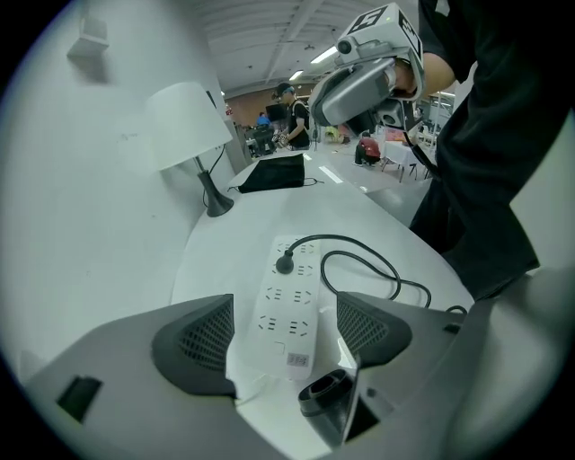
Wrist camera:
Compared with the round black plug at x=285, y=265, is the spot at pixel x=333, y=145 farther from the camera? yes
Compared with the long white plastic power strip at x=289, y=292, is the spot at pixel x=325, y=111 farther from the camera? no
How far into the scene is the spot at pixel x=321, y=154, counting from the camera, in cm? 66.2 cm
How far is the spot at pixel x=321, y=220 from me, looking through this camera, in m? 0.322 m
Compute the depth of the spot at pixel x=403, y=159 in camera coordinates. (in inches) 57.2 in
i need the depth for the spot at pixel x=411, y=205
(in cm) 140.6 cm
